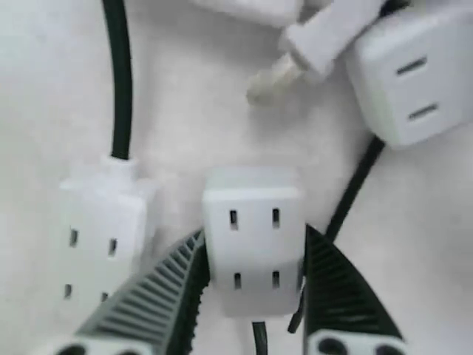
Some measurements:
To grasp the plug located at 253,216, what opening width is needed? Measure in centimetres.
approx. 3.0 cm

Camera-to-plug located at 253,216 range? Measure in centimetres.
approx. 10.0 cm

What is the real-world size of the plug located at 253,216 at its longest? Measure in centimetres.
approx. 5.1 cm

